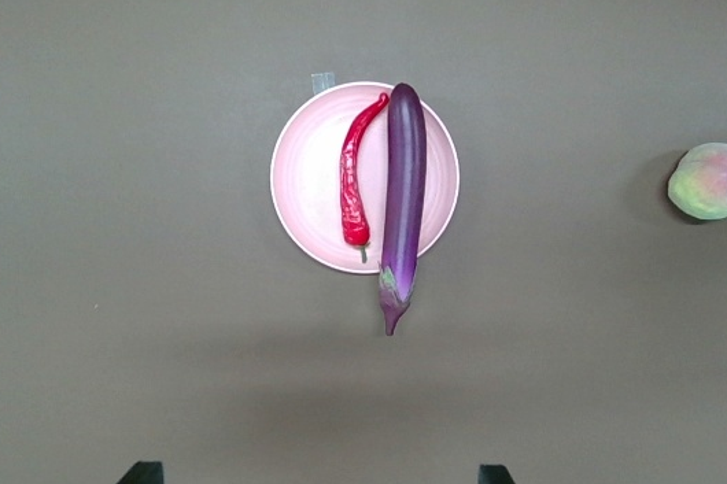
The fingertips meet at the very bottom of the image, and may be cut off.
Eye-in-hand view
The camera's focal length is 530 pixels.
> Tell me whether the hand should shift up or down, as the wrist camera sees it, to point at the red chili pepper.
Up.
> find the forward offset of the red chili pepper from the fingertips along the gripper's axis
Approximately 39.9 centimetres.
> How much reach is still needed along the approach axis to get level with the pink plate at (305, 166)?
Approximately 41.1 centimetres.
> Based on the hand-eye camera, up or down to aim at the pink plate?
Up.
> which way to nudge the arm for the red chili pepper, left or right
Right.
